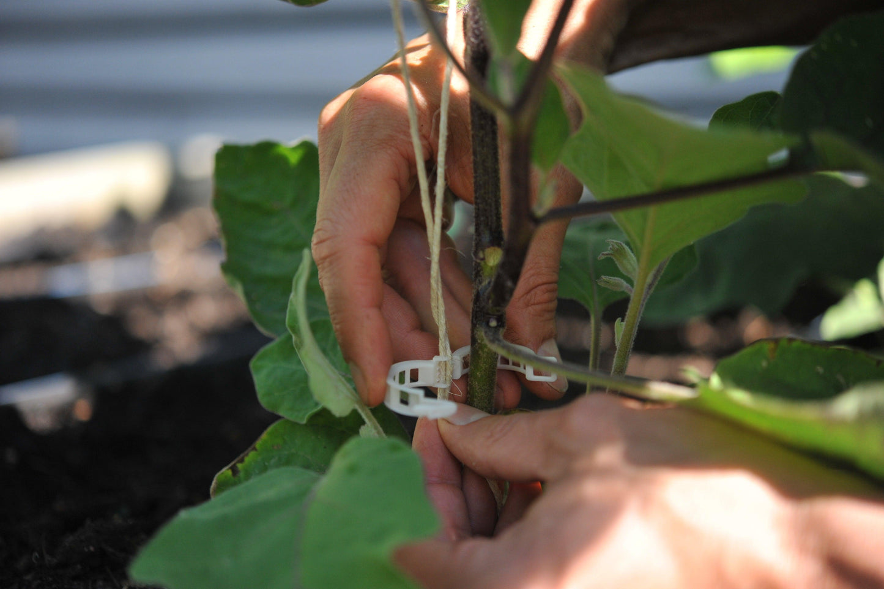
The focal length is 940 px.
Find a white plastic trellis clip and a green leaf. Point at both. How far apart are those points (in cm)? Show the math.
White plastic trellis clip: at (433, 378), depth ~ 30.7 cm
Green leaf: at (300, 525), depth ~ 22.7 cm
Difference in the image plane ~ 4.3 cm
Depth difference = 30.7 - 22.7 = 8.0 cm
Distance = sqrt(difference in the image plane**2 + depth difference**2) = sqrt(4.3**2 + 8.0**2) = 9.1 cm
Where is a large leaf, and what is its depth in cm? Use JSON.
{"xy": [665, 163], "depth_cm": 24.3}
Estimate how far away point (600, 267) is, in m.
0.385
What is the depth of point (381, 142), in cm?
32.3
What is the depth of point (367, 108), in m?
0.333
